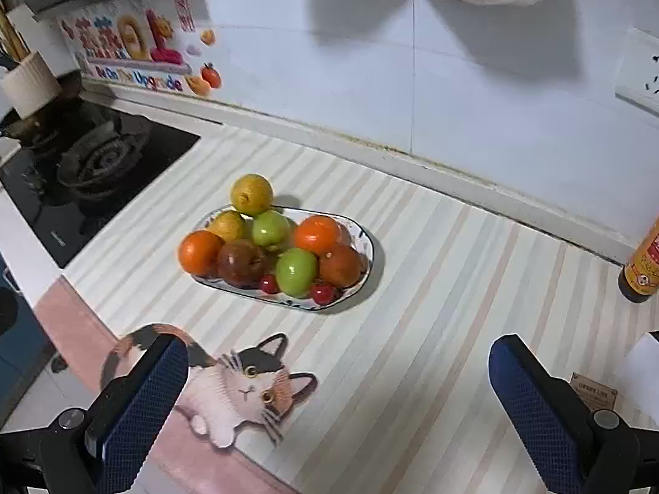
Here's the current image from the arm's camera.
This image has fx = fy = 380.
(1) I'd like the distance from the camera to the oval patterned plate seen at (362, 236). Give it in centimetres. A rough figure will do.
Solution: The camera is 53 cm from the oval patterned plate seen at (362, 236).
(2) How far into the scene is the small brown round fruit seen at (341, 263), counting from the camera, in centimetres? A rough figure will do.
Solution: Approximately 46 cm.
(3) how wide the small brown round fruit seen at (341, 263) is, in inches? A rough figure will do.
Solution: The small brown round fruit seen at (341, 263): about 2 in.
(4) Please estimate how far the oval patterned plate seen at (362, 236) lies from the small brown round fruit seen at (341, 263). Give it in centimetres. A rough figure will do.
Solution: About 8 cm.
